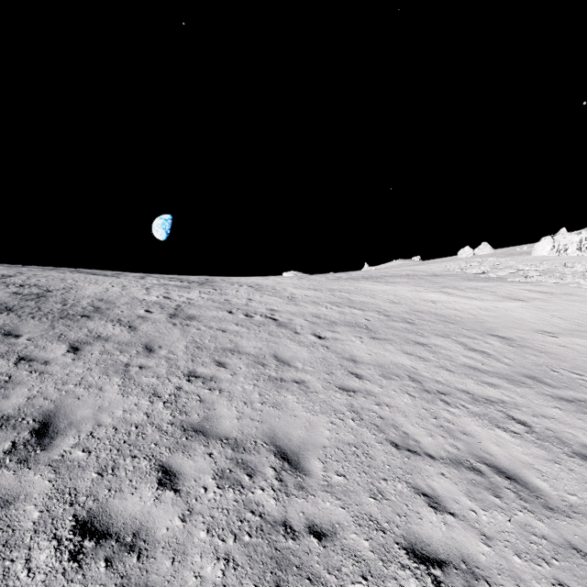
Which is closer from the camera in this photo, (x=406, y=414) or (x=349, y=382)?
(x=406, y=414)

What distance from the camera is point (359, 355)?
10.5 meters

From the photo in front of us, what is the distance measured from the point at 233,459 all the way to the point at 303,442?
137cm

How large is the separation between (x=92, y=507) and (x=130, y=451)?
1049 millimetres

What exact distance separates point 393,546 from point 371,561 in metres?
0.43

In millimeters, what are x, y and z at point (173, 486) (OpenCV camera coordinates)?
(-1751, 2824, 4293)

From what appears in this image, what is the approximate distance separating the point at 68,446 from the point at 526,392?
1139cm

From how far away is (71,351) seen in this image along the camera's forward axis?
822 centimetres

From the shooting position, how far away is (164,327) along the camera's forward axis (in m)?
11.3

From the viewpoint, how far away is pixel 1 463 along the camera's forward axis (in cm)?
425

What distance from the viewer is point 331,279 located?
109 ft

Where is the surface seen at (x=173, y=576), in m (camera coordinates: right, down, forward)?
(-1.30, 3.06, 3.18)

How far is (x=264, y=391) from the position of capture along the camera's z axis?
732 cm

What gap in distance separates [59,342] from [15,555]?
23.0ft

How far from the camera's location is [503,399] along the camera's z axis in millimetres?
8273

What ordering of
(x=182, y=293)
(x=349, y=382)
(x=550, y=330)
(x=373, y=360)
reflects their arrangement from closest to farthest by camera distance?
(x=349, y=382), (x=373, y=360), (x=550, y=330), (x=182, y=293)

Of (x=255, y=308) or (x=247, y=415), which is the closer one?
(x=247, y=415)

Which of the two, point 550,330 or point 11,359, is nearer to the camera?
point 11,359

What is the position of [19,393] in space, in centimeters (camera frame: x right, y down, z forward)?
(-555, 204, 595)

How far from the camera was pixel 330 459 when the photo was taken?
17.3ft

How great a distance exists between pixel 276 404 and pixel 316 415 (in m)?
0.95

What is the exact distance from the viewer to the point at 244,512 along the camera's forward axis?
13.3ft

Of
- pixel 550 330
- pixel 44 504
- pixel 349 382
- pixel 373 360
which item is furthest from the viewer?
pixel 550 330
